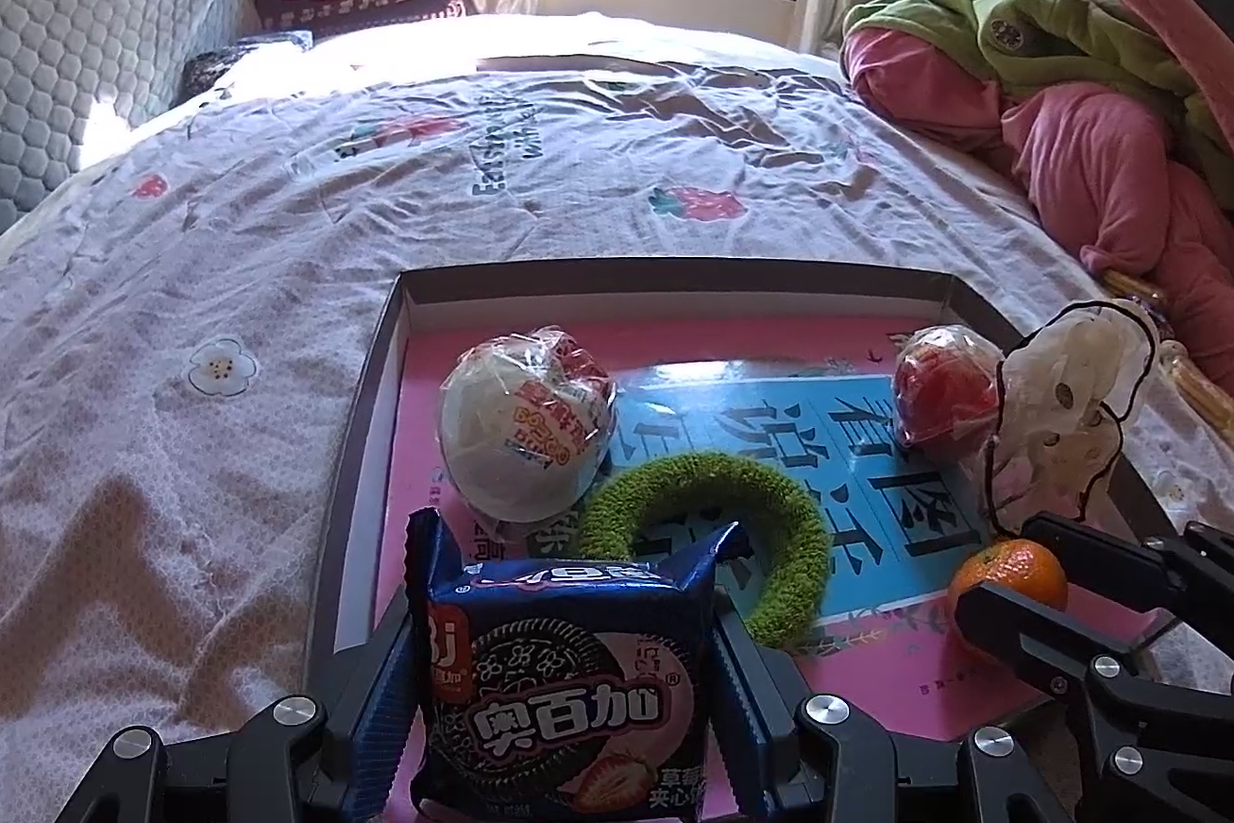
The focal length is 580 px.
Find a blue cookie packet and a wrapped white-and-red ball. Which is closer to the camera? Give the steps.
Blue cookie packet: pixel (566, 694), depth ~ 9.5 cm
Wrapped white-and-red ball: pixel (525, 425), depth ~ 15.4 cm
Comparison: 9.5 < 15.4
Closer: blue cookie packet
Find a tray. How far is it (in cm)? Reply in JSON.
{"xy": [364, 449], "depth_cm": 18.1}
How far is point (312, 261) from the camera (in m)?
0.289
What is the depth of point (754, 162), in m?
0.456
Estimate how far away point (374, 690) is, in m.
0.081
